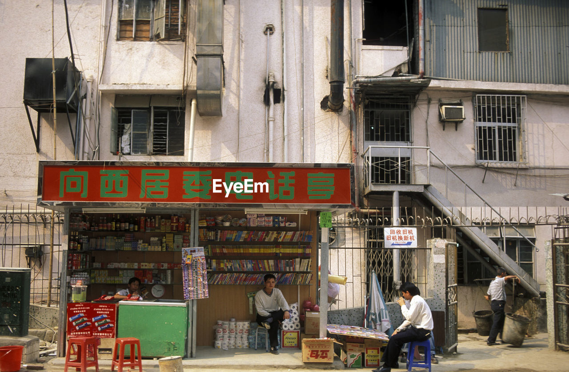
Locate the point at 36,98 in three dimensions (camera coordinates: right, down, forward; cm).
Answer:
(-666, -234, 1342)

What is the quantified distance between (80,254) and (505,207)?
38.0 ft

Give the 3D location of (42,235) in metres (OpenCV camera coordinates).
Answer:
(-6.65, 1.35, 13.71)

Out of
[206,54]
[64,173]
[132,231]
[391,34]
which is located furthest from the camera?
[391,34]

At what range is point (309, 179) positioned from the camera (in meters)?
8.92

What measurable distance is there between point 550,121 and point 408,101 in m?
4.47

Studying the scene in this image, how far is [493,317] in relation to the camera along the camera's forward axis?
1211 centimetres

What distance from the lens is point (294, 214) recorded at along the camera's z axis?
10.6 meters

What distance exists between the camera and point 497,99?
15297 millimetres

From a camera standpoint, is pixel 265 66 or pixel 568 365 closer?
pixel 568 365

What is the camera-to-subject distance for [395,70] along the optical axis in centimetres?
1491

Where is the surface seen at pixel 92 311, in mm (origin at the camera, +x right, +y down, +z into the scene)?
(-3523, 2305, 9156)

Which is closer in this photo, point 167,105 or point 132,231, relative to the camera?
point 132,231

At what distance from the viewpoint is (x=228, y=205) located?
29.1ft

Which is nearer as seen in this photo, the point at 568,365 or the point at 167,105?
the point at 568,365

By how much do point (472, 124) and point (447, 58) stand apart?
216 cm

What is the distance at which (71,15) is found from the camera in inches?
581

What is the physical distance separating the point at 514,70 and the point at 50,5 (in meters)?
14.1

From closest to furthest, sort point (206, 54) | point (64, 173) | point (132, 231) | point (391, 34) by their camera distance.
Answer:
point (64, 173) < point (132, 231) < point (206, 54) < point (391, 34)

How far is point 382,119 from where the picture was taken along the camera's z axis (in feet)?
49.7

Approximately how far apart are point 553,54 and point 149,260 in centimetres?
1348

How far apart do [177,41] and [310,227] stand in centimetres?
758

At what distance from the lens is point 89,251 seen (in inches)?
414
